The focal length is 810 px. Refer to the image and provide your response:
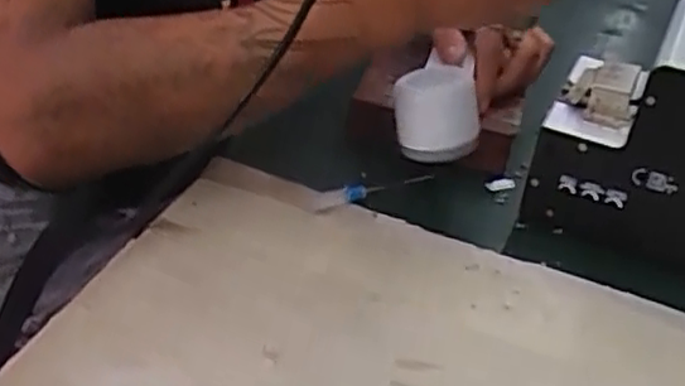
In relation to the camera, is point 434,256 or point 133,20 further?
point 434,256

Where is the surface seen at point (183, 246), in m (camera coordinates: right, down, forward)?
(-0.104, 0.035, 0.535)

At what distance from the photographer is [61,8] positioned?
488 millimetres

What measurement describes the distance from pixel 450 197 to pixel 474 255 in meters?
0.072

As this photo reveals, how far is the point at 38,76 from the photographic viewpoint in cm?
49.0

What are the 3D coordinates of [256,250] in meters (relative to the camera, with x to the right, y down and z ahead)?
(-0.057, 0.038, 0.540)

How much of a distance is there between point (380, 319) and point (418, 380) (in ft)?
0.160

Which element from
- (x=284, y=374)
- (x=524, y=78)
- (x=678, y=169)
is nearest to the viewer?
(x=284, y=374)

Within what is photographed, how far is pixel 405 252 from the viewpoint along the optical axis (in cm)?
55.8

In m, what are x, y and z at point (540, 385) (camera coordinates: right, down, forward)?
(0.116, 0.113, 0.476)

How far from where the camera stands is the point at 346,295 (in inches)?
20.24

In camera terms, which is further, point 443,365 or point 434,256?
point 434,256

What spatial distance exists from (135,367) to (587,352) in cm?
27.1

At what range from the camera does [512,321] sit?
52.2 centimetres

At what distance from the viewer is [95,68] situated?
1.621 feet

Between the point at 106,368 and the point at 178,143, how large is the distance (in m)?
0.147

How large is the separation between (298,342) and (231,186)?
15.7cm

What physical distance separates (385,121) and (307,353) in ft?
0.643

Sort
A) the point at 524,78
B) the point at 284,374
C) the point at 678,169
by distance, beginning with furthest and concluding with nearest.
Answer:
the point at 524,78 > the point at 678,169 > the point at 284,374

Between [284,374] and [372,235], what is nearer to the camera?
[284,374]

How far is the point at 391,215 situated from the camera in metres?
0.583

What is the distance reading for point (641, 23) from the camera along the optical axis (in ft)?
3.082

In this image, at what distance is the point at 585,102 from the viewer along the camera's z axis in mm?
580
